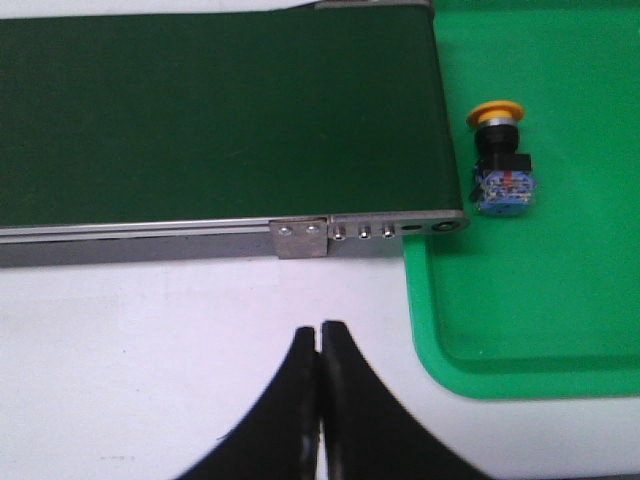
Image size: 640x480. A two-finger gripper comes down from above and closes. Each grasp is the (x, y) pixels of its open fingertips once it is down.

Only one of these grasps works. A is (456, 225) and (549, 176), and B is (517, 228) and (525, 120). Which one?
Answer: B

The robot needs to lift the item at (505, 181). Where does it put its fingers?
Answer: [[458, 147], [521, 148]]

